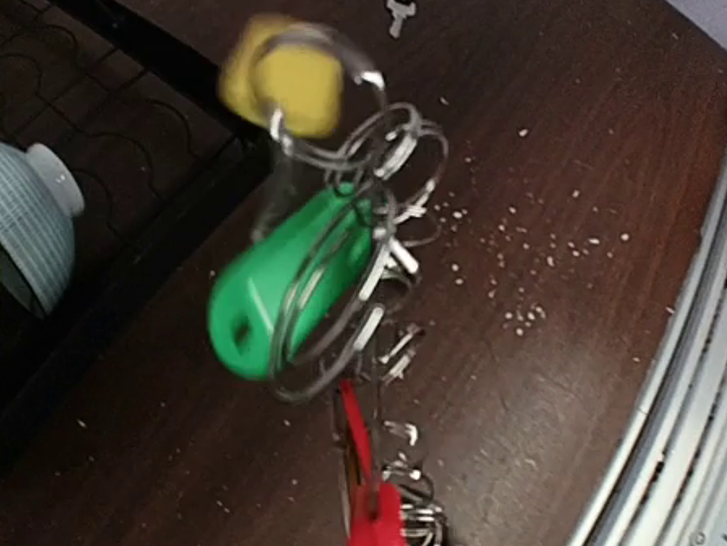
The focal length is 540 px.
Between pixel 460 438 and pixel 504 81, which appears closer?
pixel 460 438

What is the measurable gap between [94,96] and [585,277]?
14.82 inches

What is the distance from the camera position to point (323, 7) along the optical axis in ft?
1.410

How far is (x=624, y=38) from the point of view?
0.500 m

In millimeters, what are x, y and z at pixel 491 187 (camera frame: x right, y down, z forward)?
(94, -64, 391)

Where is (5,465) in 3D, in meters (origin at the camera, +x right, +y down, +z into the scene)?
(-0.198, 0.103, 0.243)

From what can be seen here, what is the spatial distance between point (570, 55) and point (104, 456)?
0.504m

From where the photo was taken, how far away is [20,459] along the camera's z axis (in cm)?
26.6

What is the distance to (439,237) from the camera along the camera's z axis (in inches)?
14.45

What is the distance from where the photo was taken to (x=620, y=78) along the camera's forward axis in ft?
1.548

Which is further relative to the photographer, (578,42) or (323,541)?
(578,42)

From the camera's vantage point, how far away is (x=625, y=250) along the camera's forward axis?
1.298ft

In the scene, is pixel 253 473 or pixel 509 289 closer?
pixel 253 473

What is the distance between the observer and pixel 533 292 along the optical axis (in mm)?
365

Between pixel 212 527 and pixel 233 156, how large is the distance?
226mm

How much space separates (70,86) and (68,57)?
32 millimetres

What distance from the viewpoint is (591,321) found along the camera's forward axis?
1.202 ft

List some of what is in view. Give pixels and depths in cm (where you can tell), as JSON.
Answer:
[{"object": "keyring", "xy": [326, 292]}, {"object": "dish rack", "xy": [148, 170], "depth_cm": 32.5}]
